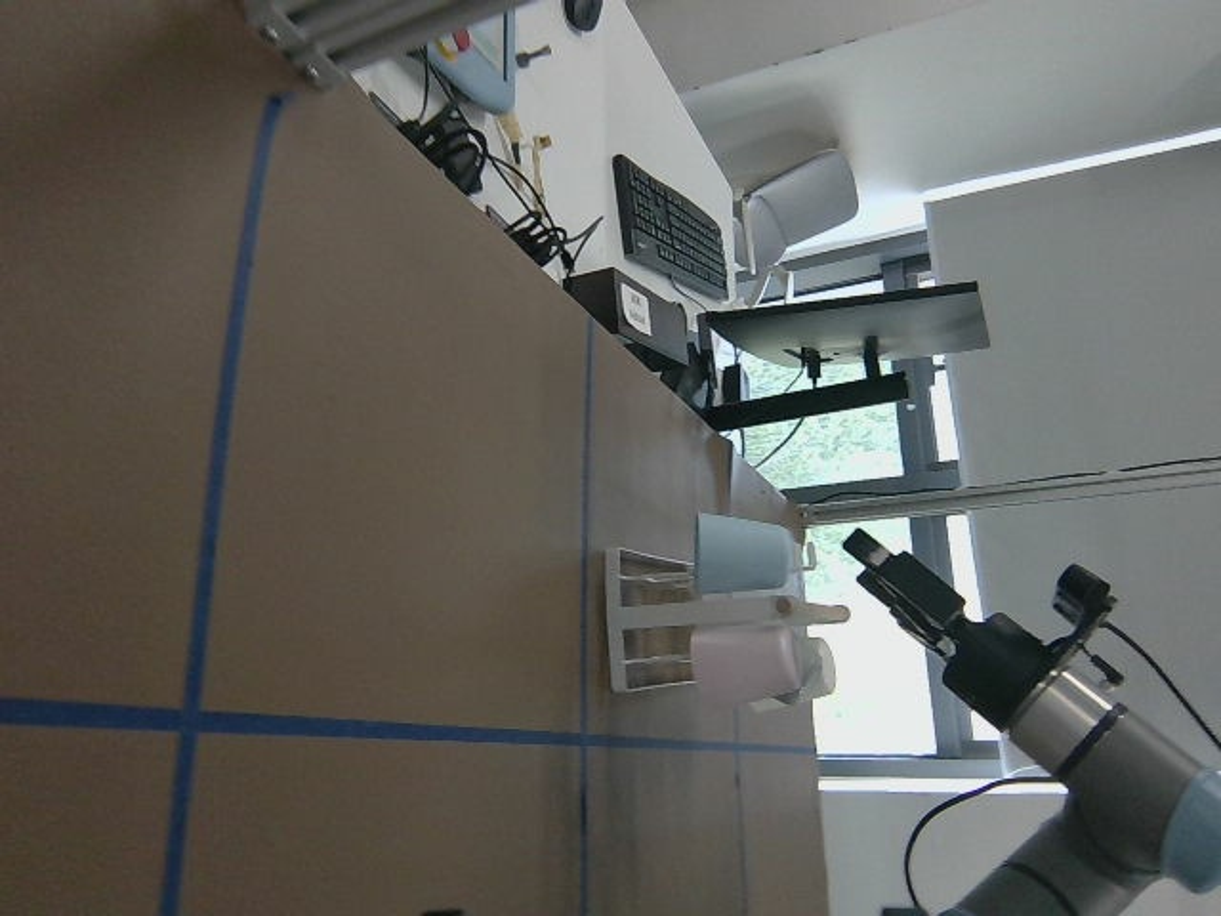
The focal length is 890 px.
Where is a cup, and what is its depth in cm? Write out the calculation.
Location: (745, 554)
Edge pixels: (695, 553), (794, 553)
Apparent size = 794 − 695 = 99 px
Actual size ≈ 8.9 cm
Depth = focal length × actual size / apparent size = 890 × 8.9 / 99 = 80.0 cm
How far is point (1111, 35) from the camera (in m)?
2.140
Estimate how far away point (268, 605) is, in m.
0.468
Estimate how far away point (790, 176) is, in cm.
244.8
